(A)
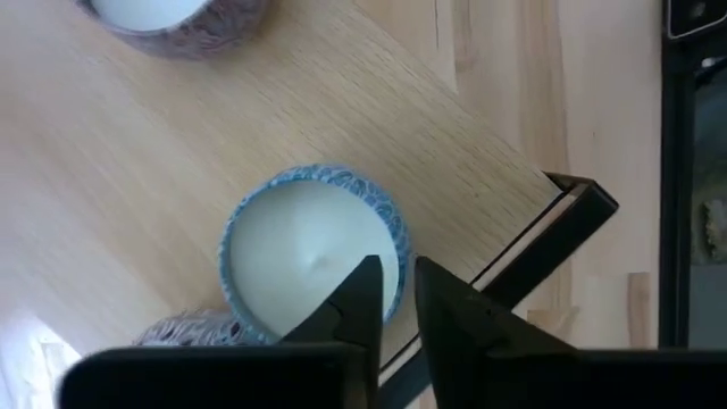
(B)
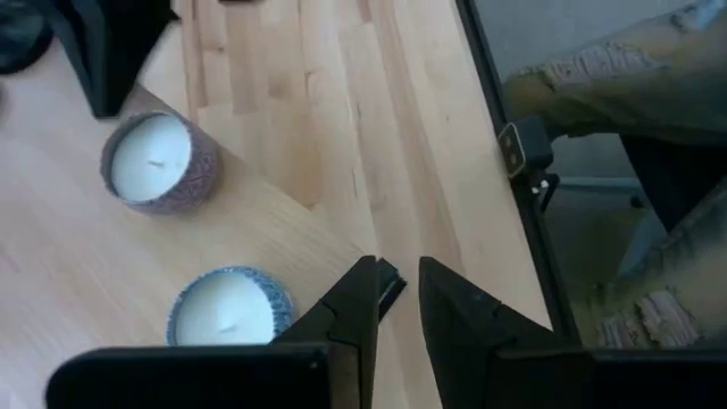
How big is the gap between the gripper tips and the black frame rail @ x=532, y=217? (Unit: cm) 28.0 centimeters
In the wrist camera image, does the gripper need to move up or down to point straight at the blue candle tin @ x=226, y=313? Down
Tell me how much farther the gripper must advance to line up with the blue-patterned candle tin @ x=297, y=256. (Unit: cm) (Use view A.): 0.6 centimeters
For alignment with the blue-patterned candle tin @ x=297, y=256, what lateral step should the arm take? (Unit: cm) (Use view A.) 3.2 centimeters to the left
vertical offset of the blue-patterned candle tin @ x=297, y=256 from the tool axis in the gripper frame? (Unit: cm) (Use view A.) 0.2 centimeters up
